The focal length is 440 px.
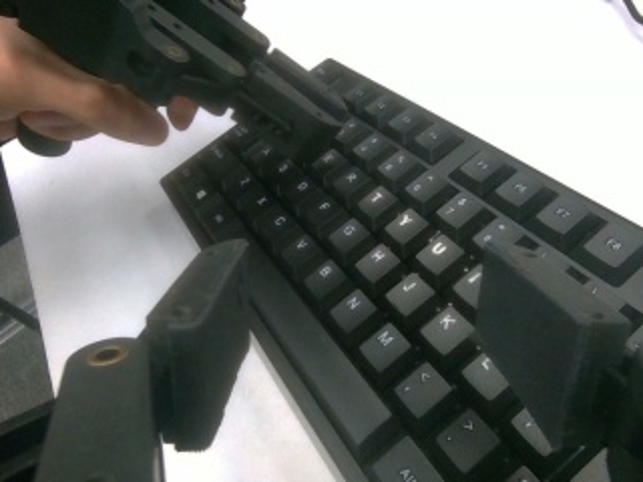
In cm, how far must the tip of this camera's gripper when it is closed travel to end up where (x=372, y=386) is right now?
5.3

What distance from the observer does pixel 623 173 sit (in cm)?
18.3

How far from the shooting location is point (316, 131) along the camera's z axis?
17.9cm

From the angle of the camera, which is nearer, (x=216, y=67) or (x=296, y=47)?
(x=216, y=67)

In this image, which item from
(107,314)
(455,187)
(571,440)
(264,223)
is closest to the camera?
(571,440)

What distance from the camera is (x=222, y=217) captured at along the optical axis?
0.701 ft

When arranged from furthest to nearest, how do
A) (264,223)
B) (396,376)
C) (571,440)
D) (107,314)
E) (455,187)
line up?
(107,314) > (264,223) > (455,187) > (396,376) > (571,440)

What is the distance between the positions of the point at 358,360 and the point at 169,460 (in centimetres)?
8.5

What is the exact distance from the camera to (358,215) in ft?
0.62

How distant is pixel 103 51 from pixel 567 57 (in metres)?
0.23

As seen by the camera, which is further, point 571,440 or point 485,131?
point 485,131

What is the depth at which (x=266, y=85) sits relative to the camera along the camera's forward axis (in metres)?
0.17

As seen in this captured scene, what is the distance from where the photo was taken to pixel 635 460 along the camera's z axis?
0.204 ft

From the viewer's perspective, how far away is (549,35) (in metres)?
0.25

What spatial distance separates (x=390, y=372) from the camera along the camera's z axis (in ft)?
0.47

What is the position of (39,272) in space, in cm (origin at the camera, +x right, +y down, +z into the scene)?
(-16.8, 1.9, 26.0)

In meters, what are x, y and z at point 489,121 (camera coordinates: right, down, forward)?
(0.087, -0.062, 0.224)

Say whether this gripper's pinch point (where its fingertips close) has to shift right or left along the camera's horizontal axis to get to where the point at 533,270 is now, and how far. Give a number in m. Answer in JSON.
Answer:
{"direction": "right", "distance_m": 0.030}

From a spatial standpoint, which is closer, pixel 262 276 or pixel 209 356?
pixel 209 356

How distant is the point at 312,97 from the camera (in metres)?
0.19

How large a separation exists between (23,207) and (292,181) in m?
0.22

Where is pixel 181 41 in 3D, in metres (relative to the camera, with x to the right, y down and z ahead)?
(-0.050, -0.071, 0.155)

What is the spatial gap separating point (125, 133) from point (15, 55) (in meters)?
0.05

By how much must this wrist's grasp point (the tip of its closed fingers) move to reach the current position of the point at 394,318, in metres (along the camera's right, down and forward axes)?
(0.017, 0.021, 0.045)

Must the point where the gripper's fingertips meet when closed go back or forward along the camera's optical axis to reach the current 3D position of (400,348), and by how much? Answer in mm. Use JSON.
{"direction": "forward", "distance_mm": 34}

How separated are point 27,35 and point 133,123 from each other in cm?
4.9

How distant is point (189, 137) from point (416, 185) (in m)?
0.17
